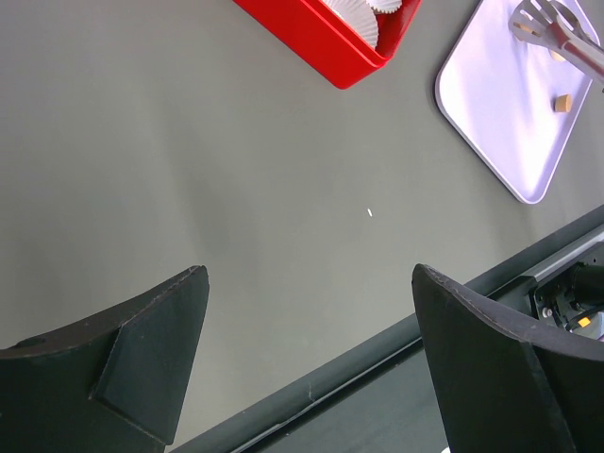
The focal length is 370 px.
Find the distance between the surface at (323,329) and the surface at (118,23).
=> 11.7 inches
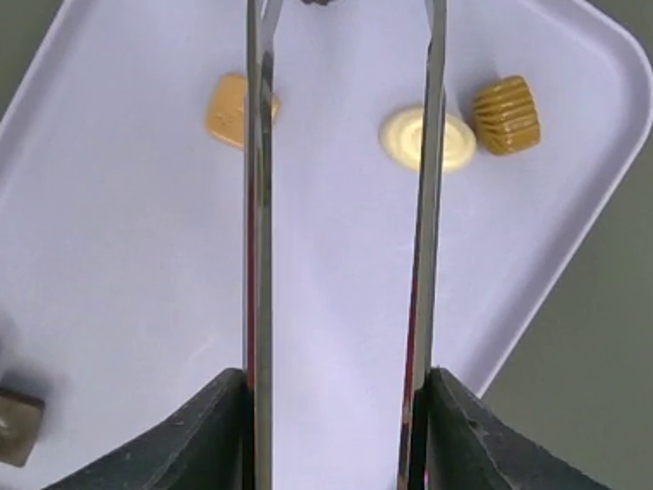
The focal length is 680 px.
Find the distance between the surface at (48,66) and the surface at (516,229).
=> 7.9 inches
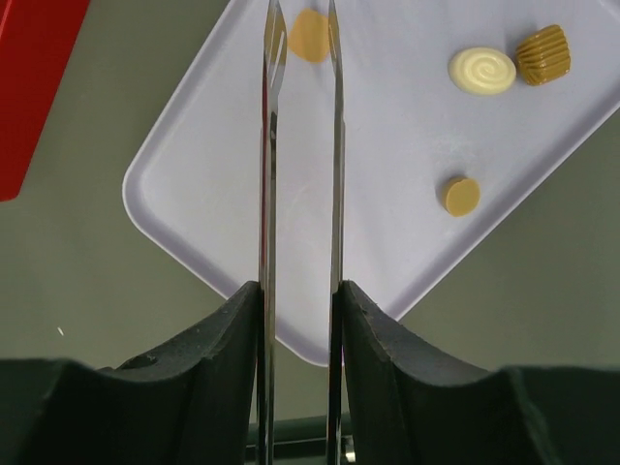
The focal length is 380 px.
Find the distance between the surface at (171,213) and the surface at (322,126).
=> 5.2 inches
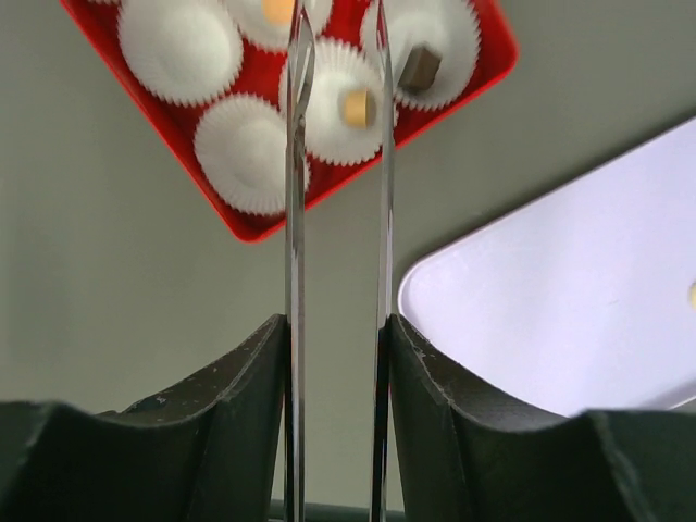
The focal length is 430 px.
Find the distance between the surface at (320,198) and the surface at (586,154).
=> 8.2 inches
